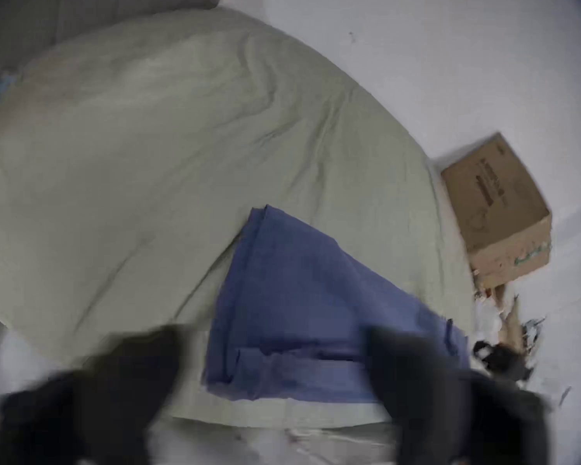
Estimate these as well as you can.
Q1. What's the camera depth reading for the spot at (x=436, y=143) in inches?
A1. 41.0 in

Q2. Tell me the distance between the spot at (x=436, y=143) and the spot at (x=174, y=201). Use inches.
A2. 54.2 in

Q3. What's the as-the-crow-flies distance from the spot at (x=222, y=183) to the spot at (x=363, y=163) in inches?
A3. 12.6 in

Q4. Could you estimate how far the spot at (x=308, y=185) is from the camera in inches?
A4. 11.2 in

Q5. What distance separates the spot at (x=363, y=163) from the camera in inches?
A5. 16.7 in

Q6. how far away is the spot at (x=222, y=183) from the camera in this shot
Use inches.
A6. 8.2 in

